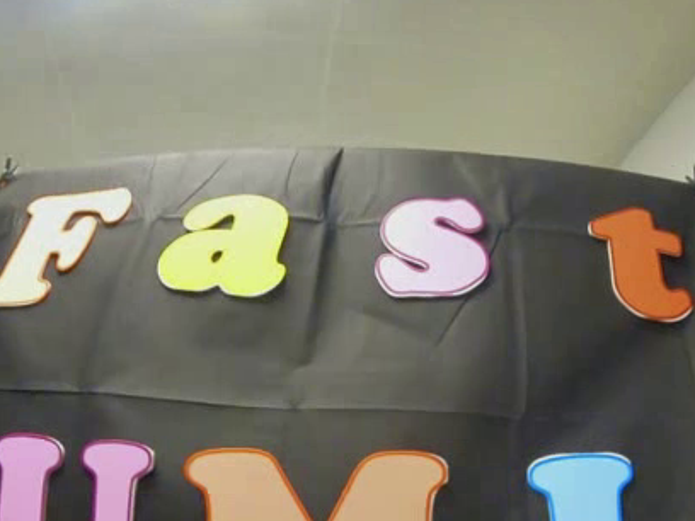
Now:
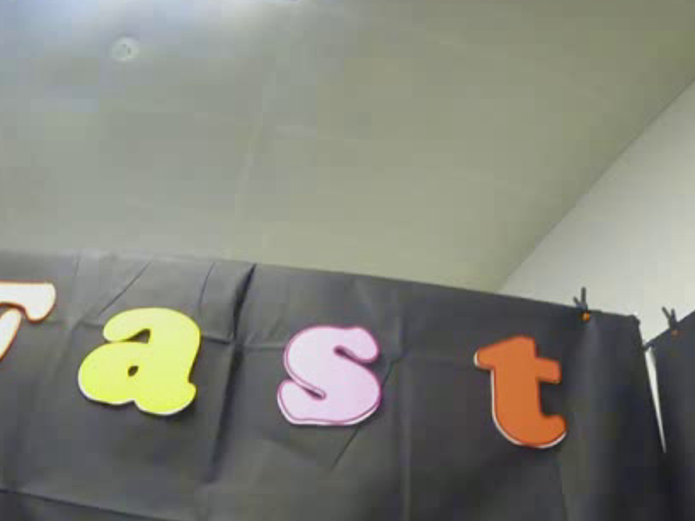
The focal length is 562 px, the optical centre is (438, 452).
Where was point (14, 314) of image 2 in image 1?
[88, 220]
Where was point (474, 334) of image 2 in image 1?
[586, 205]
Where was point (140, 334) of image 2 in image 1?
[223, 221]
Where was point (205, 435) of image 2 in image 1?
[296, 315]
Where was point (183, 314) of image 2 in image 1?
[268, 198]
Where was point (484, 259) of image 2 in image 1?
[591, 142]
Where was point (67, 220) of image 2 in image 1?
[143, 147]
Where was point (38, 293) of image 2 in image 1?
[112, 198]
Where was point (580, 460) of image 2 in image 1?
out of view
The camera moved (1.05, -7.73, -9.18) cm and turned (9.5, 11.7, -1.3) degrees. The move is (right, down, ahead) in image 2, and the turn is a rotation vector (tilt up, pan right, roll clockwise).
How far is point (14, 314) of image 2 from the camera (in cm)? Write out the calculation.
Same point in image 1: (88, 220)
Lens distortion: too large to triangulate
Depth ≈ 81.5 cm
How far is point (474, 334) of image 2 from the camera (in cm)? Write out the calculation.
Same point in image 1: (586, 205)
Lens distortion: too large to triangulate
Depth ≈ 114.6 cm
